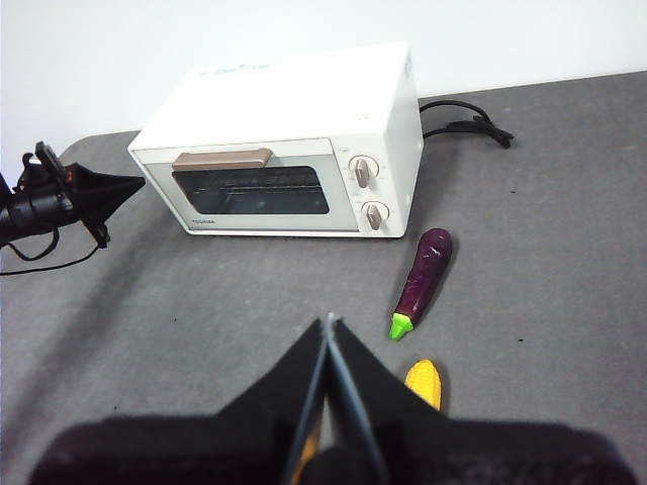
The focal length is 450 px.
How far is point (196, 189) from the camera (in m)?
0.685
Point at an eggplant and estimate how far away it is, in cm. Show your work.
Location: (435, 247)
Edges: (406, 280), (435, 290)
Size in pixels = sqrt((435 - 406)^2 + (290 - 280)^2) = 31 px
Physical size ≈ 3.8 cm
Distance from the camera = focal length * physical size / size in pixels = 450 * 3.8 / 31 = 55.2 cm
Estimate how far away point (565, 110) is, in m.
0.760
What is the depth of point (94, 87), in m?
1.006
